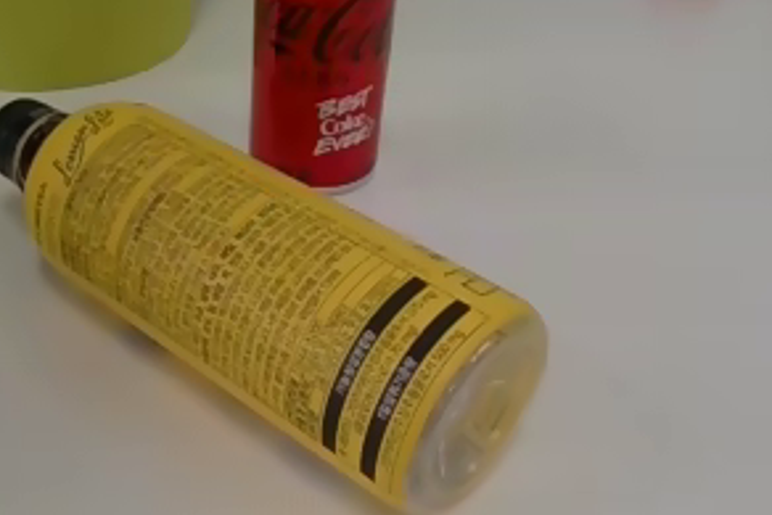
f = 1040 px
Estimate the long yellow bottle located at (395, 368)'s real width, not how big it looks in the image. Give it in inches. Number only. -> 2.3
